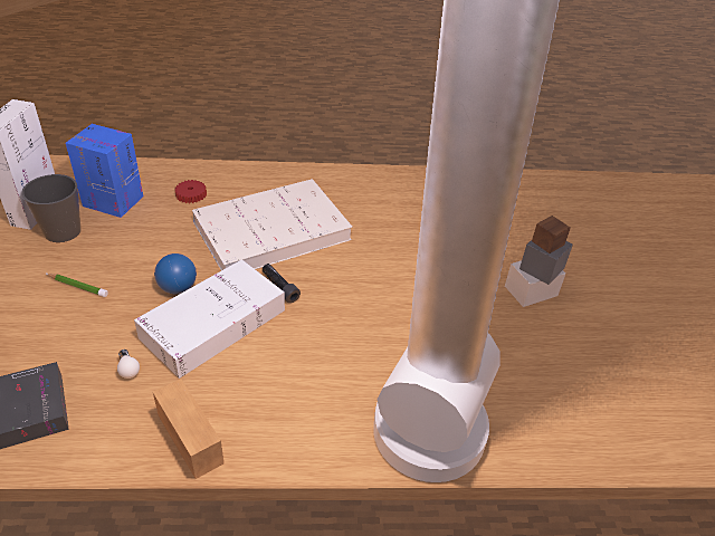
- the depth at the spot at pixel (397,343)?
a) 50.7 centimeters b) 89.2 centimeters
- b
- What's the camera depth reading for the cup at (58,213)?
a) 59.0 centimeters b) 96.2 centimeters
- b
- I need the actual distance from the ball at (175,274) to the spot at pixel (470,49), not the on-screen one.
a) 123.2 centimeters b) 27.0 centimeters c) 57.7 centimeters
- c
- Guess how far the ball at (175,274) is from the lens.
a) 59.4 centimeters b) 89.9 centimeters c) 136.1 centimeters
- b
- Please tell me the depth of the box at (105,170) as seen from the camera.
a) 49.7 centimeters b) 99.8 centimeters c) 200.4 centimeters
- b
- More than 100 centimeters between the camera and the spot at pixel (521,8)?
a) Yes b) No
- b
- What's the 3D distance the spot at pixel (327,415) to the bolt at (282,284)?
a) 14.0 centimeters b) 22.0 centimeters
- b
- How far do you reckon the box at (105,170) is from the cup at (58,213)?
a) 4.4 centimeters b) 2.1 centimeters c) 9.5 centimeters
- c
